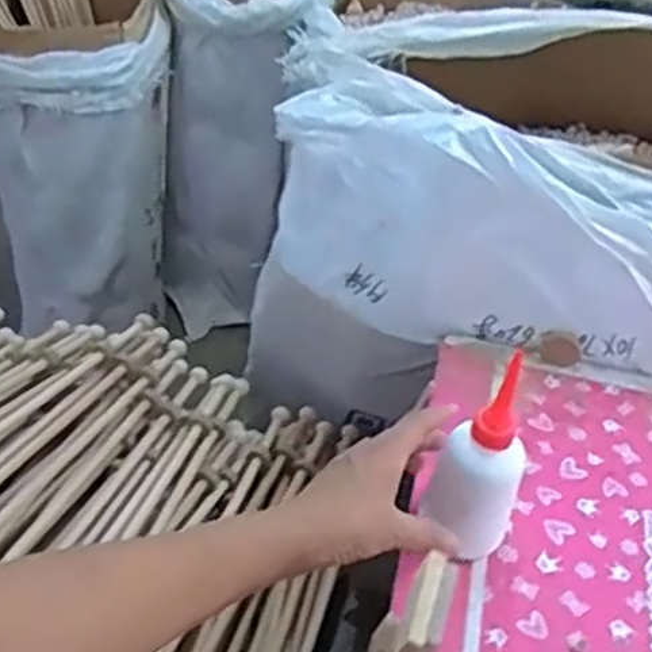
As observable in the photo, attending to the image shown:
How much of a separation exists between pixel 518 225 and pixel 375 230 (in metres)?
0.135

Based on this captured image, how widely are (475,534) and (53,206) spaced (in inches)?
40.77

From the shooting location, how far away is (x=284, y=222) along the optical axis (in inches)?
34.48

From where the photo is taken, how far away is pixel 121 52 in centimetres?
130.1

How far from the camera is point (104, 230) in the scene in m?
1.471

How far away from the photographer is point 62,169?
4.569 feet

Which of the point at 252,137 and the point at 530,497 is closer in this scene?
the point at 530,497

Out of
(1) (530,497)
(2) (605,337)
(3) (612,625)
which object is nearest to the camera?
(3) (612,625)

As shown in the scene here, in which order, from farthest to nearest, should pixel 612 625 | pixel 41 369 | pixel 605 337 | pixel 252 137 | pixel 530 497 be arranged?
pixel 252 137 → pixel 41 369 → pixel 605 337 → pixel 530 497 → pixel 612 625

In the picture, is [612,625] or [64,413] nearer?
[612,625]

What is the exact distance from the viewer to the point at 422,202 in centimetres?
79.5

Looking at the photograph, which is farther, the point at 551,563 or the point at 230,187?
the point at 230,187

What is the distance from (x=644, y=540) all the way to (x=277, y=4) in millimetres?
1014

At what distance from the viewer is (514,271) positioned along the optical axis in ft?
2.597

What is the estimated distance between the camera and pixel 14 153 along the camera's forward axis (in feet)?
4.556

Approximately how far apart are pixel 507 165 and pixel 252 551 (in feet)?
1.315

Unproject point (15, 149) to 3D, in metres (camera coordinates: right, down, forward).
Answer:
(-0.489, -0.278, 1.378)

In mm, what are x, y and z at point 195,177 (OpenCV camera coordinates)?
(-240, -272, 1617)

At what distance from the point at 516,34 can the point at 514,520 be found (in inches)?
24.88

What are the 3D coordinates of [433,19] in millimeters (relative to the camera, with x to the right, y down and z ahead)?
(129, -368, 1062)

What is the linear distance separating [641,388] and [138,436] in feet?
1.551

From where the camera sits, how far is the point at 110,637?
429 millimetres

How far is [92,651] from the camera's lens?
422 millimetres
